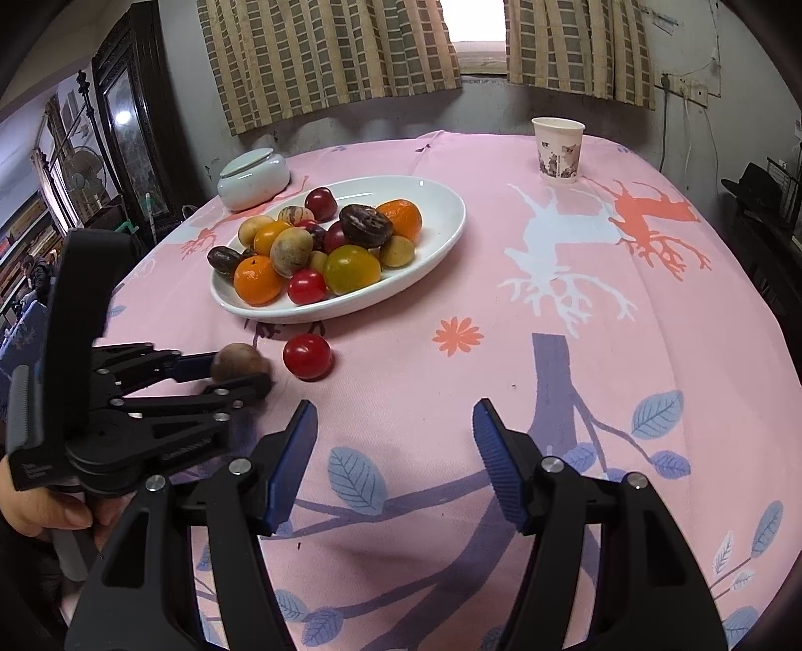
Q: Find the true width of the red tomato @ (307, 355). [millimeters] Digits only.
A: 33
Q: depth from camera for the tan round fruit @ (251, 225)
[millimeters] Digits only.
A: 290
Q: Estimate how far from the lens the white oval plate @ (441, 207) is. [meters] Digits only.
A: 0.295
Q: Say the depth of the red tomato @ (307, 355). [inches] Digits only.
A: 7.4
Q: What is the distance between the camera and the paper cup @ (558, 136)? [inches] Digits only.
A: 11.3
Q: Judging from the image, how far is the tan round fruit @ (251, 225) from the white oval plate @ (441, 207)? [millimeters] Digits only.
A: 200
